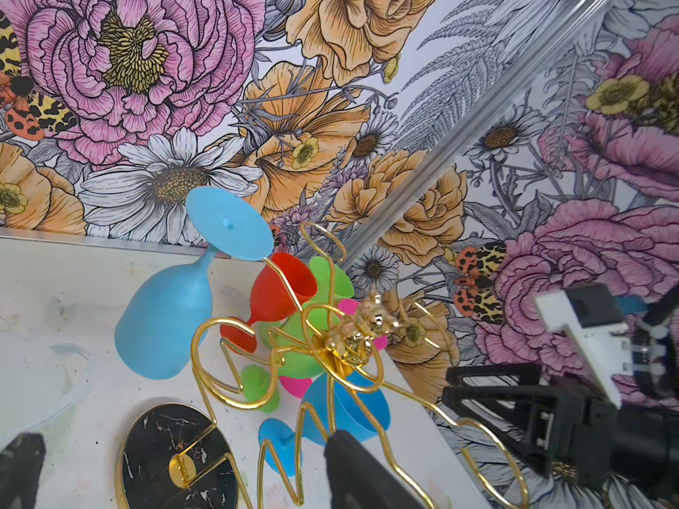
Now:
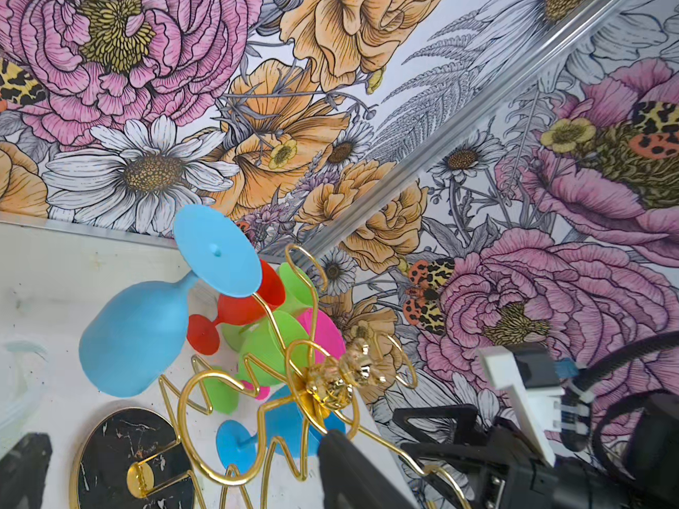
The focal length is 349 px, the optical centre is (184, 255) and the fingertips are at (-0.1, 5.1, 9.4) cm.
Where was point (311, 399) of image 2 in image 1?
[331, 356]
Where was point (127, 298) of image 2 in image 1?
[153, 283]
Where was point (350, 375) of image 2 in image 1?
[365, 326]
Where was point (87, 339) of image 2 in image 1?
[120, 328]
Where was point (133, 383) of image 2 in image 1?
[165, 363]
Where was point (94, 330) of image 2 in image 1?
[125, 318]
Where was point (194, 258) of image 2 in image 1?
[209, 232]
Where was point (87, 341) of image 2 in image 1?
[120, 330]
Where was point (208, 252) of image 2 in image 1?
[222, 226]
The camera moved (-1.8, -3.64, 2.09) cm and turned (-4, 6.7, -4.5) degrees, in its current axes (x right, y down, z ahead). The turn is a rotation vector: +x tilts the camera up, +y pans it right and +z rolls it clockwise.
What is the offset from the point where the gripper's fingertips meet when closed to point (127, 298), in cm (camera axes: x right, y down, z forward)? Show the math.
Same point in image 1: (153, 283)
Lens distortion: small
Corrected for the turn = (153, 283) rotated by (4, -6.7, 4.5) degrees = (110, 255)
Disparity in y = 255 - 298 = -43 px
Pixels from centre = 255 - 255 = 0 px
Depth = (focal length * move down - pixels from centre * move ahead) / disparity = (349 * (-3.64) - 0 * 2.09) / (-43) = (-1270.36 - 0) / (-43) = -1270.36 / (-43) = 29.5 cm
Right of the camera ~ -4.8 cm
Down from the camera ~ 3.4 cm
Offset = (right, down, depth) - fingertips = (-4.8, 3.4, 29.5) - (-0.1, 5.1, 9.4) = (-4.7, -1.7, 20.1) cm
Between the fingers? no
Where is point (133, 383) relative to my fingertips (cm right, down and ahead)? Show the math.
Same point in image 1: (165, 363)
Lens distortion: small
Corrected for the turn = (165, 363) rotated by (4, -6.7, 4.5) degrees = (117, 335)
Disparity in y = 335 - 383 = -48 px
Pixels from centre = 335 - 255 = 80 px
Depth = (focal length * move down - pixels from centre * move ahead) / disparity = (349 * (-3.64) - 80 * 2.09) / (-48) = (-1270.36 - 167.2) / (-48) = -1437.56 / (-48) = 29.9 cm
Right of the camera ~ -4.4 cm
Down from the camera ~ 10.3 cm
Offset = (right, down, depth) - fingertips = (-4.4, 10.3, 29.9) - (-0.1, 5.1, 9.4) = (-4.3, 5.2, 20.5) cm
Between the fingers? no
